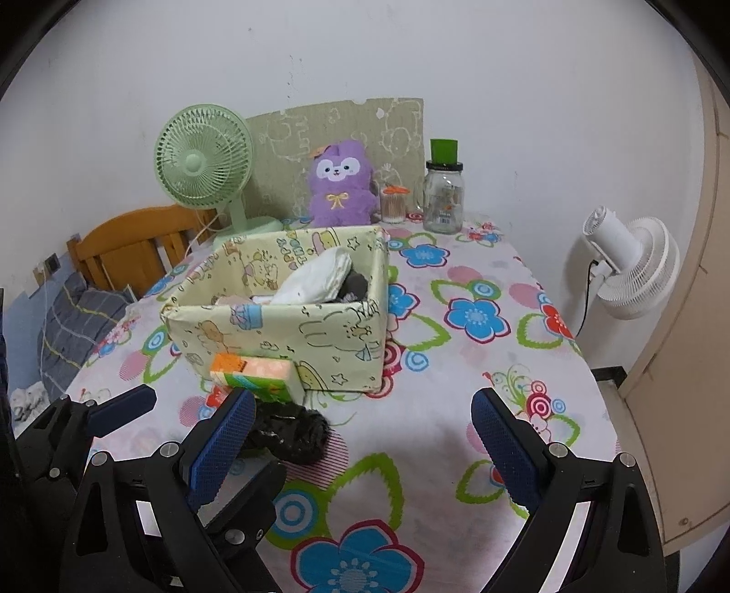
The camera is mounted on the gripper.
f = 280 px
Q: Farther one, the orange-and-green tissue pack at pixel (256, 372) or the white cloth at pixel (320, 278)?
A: The white cloth.
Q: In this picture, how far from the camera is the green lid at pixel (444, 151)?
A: 432 mm.
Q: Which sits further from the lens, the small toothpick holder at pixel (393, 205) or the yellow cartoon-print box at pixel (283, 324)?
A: The small toothpick holder.
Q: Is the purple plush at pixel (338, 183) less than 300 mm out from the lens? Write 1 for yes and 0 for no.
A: 0
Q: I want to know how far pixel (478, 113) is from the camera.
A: 475 mm.
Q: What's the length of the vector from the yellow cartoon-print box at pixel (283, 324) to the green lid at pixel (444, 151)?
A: 432 mm.
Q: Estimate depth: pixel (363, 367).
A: 219 mm.
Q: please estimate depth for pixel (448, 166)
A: 442 mm.
